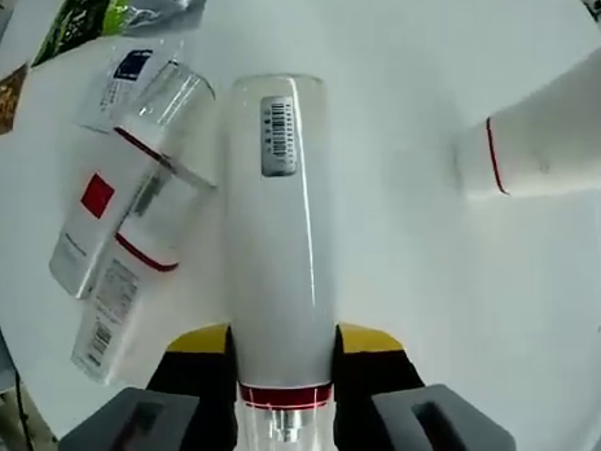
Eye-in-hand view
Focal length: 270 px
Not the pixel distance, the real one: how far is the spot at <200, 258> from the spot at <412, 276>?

10.9 cm

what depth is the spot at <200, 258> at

12.6 cm

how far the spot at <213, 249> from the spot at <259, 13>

14.1 cm

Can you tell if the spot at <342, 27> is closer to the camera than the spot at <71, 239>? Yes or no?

no

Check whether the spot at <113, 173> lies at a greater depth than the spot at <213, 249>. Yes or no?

no

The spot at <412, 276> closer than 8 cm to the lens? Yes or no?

no

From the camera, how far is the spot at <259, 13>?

12.8 cm

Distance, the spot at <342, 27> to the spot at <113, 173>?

14.8 cm

